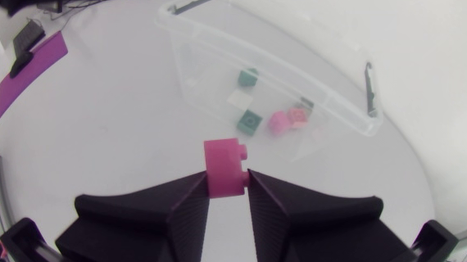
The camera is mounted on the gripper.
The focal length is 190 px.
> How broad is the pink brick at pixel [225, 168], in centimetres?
~1.8 cm
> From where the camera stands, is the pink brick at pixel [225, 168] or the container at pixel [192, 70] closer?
the pink brick
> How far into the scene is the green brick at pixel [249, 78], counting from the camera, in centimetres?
~19.8 cm
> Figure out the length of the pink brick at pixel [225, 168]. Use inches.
~1.2 in
